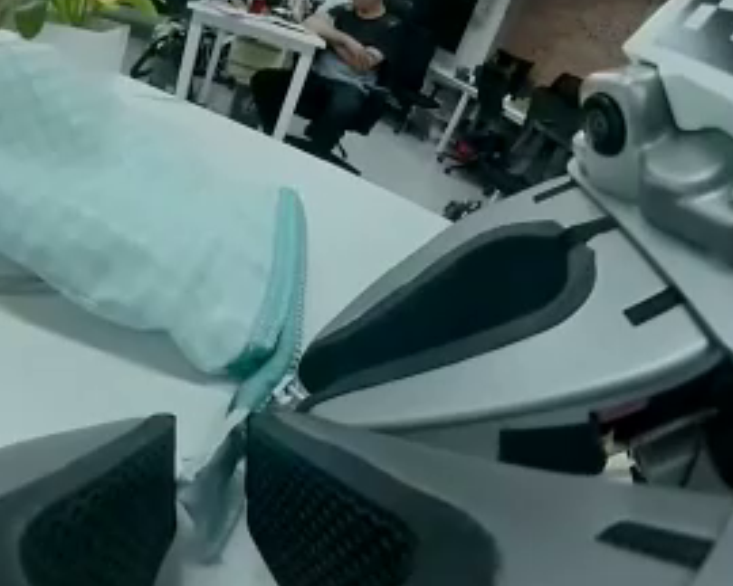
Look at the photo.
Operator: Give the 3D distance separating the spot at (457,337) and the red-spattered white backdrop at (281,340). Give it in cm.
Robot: There isn't a red-spattered white backdrop in this view.
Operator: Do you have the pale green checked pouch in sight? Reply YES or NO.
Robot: YES
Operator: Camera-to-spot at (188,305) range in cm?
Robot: 12.7 centimetres
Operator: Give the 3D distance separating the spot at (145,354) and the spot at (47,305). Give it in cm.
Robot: 4.1 centimetres
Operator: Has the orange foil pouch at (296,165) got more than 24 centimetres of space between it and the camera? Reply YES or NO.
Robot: This photo doesn't show any orange foil pouch.
